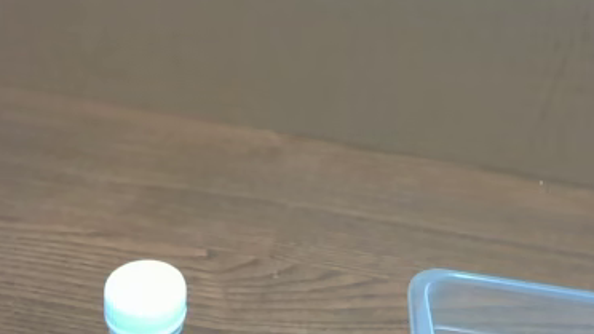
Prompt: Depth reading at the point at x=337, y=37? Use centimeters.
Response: 56.1 cm

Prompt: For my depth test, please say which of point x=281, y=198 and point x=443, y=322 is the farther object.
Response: point x=281, y=198

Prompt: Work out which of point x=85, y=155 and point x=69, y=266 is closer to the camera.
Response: point x=69, y=266

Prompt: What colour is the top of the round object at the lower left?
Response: The top is white.

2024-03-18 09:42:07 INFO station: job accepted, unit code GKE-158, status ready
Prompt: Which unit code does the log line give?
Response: GKE-158

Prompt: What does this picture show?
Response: It shows a wood-grain surface with a white-topped object and part of a clear plastic container at the bottom edge.

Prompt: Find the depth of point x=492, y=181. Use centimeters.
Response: 58.4 cm

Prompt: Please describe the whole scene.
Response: A brown wood-grain surface fills much of the view, with a plain grey-brown area beyond it. At the bottom left is a rounded object with a white top, and at the bottom right is the corner of a clear plastic container. The rest of the surface is mostly empty.

